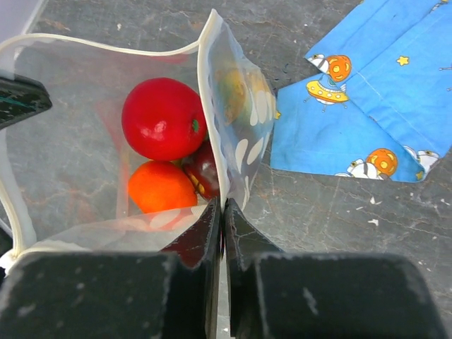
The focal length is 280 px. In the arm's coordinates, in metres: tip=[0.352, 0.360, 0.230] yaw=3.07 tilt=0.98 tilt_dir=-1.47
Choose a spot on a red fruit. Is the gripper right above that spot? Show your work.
Red fruit: pixel (164, 121)
Spot straight below the gripper: (262, 195)
Offset right in the picture ≈ -0.069 m
Offset up in the picture ≈ 0.064 m
Picture right, in the arm's axes = (cos(yaw), sin(yaw)) = (cos(3.07), sin(3.07)) = (-0.997, 0.072)
Picture up, in the arm's axes = (-sin(yaw), cos(yaw)) = (-0.072, -0.997)
Move = offset right × picture right + offset up × picture up = -0.069 × (-0.997, 0.072) + 0.064 × (-0.072, -0.997) = (0.064, -0.069) m
New position = tip + move = (0.352, 0.360) + (0.064, -0.069) = (0.416, 0.291) m
Length of the move = √(0.064² + (-0.069)²) = 0.094 m
Lined up (within 0.02 m)? 0.094 ≥ 0.02, so no
